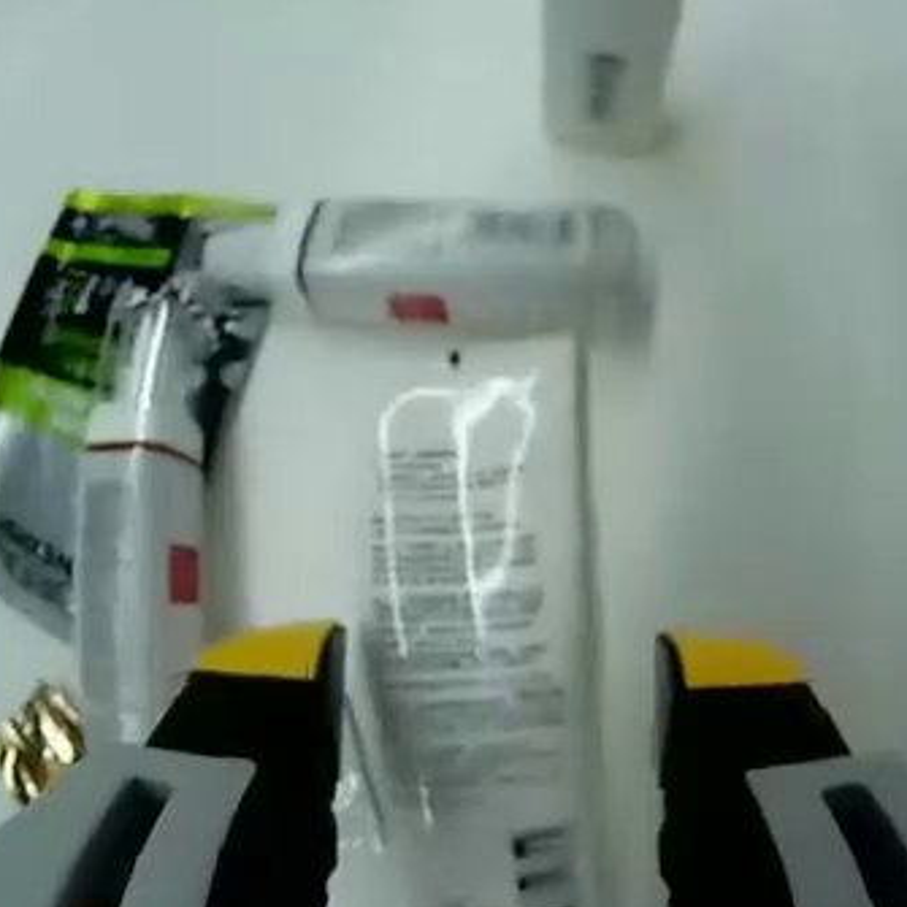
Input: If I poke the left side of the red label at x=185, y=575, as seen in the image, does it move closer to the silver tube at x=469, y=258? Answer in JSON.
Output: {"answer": "yes"}
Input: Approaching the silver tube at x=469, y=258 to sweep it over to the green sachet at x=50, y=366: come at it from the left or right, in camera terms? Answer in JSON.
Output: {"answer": "right"}
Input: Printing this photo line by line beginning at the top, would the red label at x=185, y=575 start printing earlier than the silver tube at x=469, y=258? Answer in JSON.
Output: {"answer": "no"}
